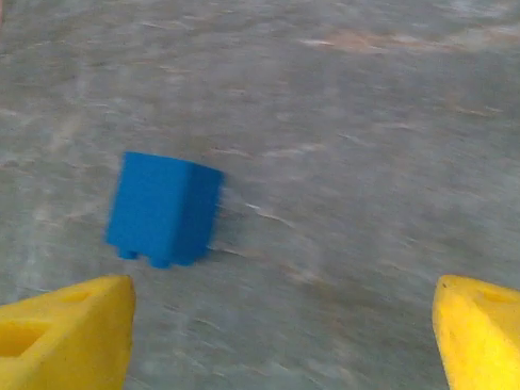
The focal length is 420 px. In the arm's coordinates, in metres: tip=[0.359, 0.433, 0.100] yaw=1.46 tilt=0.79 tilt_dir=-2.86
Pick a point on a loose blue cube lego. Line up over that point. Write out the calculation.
Loose blue cube lego: pixel (164, 207)
Where the gripper would land: (355, 277)
Error right in the picture ≈ -0.066 m
Error up in the picture ≈ 0.026 m
Picture right, in the arm's axes = (cos(yaw), sin(yaw)) = (cos(1.46), sin(1.46)) = (0.111, 0.994)
Picture up, in the arm's axes = (-sin(yaw), cos(yaw)) = (-0.994, 0.111)
Move = error right · picture right + error up · picture up = -0.066 · (0.111, 0.994) + 0.026 · (-0.994, 0.111) = (-0.033, -0.063) m
Goal = tip + move = (0.359, 0.433) + (-0.033, -0.063) = (0.326, 0.370) m
Length of the move = √((-0.033)² + (-0.063)²) = 0.071 m
Already lined up (within 0.02 m)? 0.071 ≥ 0.02, so no
